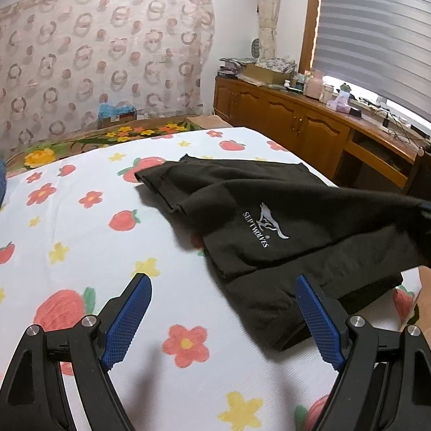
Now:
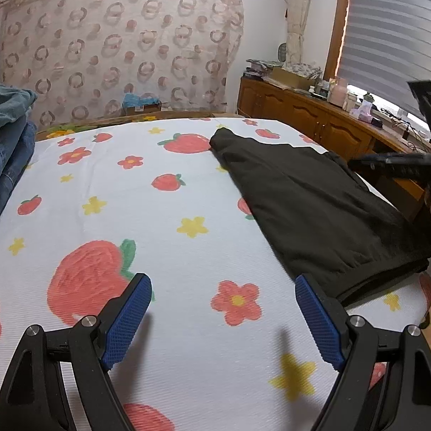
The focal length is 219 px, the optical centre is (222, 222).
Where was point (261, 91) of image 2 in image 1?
[236, 89]
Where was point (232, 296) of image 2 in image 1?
[181, 340]
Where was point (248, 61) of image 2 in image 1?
[221, 60]
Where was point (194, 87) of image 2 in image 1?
[168, 91]
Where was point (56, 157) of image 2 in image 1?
[25, 196]
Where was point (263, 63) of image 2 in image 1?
[236, 61]
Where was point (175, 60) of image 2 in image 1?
[148, 66]
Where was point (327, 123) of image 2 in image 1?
[304, 117]
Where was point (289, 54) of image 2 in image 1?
[263, 49]
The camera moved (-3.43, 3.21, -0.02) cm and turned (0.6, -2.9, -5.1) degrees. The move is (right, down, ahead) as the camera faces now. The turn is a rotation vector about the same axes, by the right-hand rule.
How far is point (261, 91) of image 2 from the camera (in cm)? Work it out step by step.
In image 1: (236, 89)
Lens distortion: too large to triangulate
Depth ~ 158.2 cm
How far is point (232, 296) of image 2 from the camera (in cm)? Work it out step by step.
In image 1: (181, 340)
Lens distortion: too large to triangulate
Depth ~ 13.1 cm
